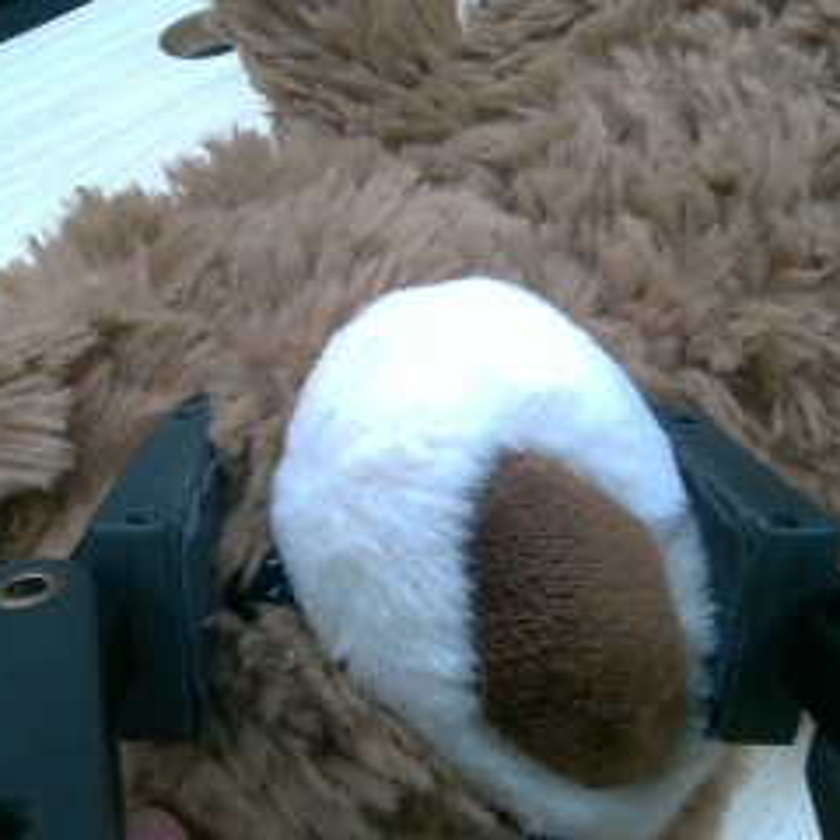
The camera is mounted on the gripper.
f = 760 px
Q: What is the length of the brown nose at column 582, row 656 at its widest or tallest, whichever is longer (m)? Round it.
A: 0.03 metres.
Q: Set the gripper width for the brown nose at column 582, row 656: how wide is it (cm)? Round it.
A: 2 centimetres.
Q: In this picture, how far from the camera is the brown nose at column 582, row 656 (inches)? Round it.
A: 3 inches.
